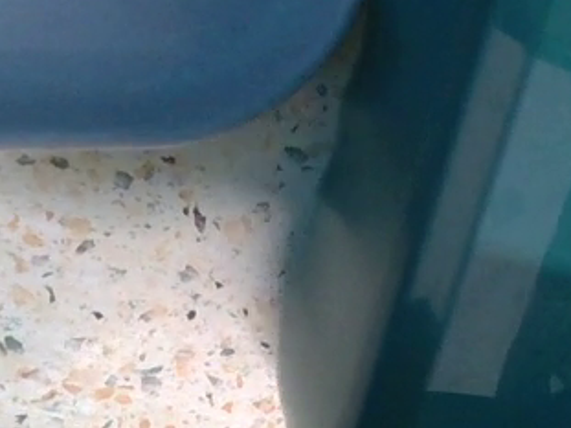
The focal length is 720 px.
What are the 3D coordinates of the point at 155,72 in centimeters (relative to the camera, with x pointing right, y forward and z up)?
(-1.9, 10.8, 2.1)

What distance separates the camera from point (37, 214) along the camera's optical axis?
11.6cm

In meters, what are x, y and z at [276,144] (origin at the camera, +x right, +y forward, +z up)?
(-0.001, 0.122, 0.012)

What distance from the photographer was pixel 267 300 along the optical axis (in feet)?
0.422

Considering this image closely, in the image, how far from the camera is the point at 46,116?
10.1 cm

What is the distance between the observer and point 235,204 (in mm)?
123

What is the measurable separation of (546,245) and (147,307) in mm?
74

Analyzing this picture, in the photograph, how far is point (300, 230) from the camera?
0.126 metres

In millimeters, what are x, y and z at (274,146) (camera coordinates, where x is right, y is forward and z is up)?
(-2, 122, 12)

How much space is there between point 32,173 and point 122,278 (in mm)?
22

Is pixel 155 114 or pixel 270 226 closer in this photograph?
pixel 155 114

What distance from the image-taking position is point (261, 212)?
12.4 cm

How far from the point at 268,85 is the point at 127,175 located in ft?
0.096

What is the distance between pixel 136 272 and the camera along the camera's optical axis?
122 millimetres

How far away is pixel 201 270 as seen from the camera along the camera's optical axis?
12.4 cm

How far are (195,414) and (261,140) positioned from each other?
5.1 centimetres

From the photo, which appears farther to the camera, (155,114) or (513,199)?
(513,199)

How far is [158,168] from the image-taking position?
0.118 m

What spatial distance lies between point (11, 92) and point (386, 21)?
54 millimetres
